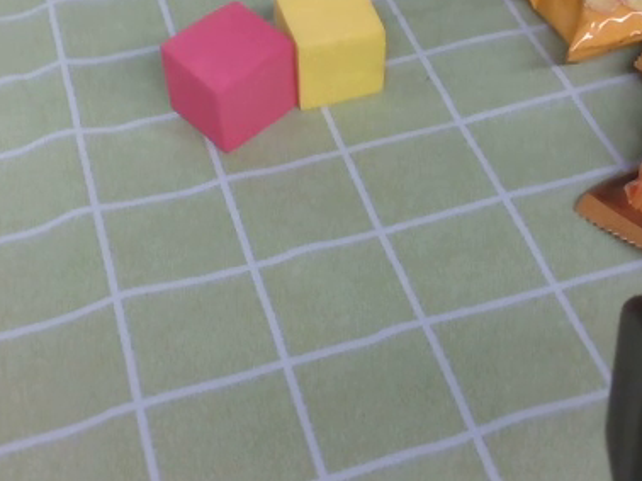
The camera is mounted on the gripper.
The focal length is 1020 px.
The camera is 307 millimetres above the table.
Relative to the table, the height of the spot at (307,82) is 17 millimetres.
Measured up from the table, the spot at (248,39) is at 38 millimetres.
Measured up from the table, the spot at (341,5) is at 38 millimetres.
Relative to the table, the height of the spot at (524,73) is 0 millimetres.
